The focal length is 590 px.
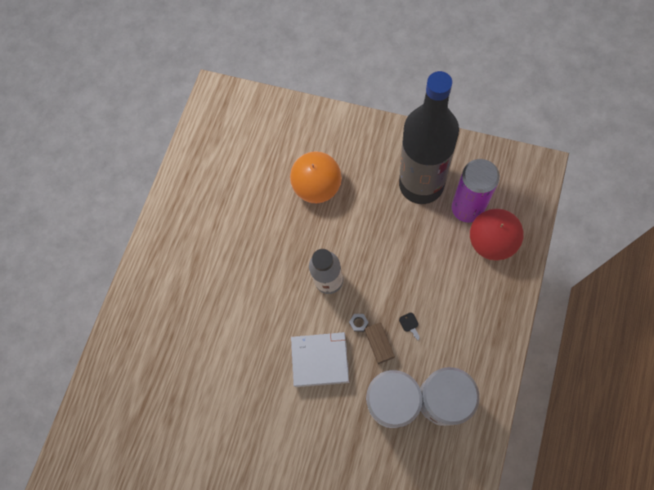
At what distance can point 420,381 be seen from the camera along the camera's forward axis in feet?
2.93

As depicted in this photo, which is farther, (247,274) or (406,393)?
(247,274)

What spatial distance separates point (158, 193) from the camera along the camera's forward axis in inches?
40.32

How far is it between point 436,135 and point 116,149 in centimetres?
141.3

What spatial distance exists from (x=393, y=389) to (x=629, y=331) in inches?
23.97

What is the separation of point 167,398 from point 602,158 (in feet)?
4.78

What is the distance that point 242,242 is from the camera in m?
0.98

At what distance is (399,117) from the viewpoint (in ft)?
3.38

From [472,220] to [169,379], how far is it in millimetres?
541

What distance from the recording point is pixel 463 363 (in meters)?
0.90

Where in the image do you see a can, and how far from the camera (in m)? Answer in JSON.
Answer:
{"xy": [475, 189], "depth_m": 0.839}

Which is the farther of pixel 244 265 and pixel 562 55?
pixel 562 55

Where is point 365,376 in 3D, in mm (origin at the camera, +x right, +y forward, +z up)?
(59, 903, -200)

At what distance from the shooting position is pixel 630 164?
1.76 metres

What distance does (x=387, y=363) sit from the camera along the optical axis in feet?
2.97

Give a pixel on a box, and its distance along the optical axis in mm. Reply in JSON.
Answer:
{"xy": [320, 359], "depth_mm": 890}

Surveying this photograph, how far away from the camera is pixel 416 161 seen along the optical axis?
0.84 metres

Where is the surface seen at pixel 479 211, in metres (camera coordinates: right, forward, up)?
(0.236, 0.916, 0.051)

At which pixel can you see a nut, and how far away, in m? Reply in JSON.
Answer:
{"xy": [354, 318], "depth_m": 0.917}

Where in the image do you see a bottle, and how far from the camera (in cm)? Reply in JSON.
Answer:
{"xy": [326, 271], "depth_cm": 84.9}

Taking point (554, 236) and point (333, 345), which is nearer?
point (333, 345)
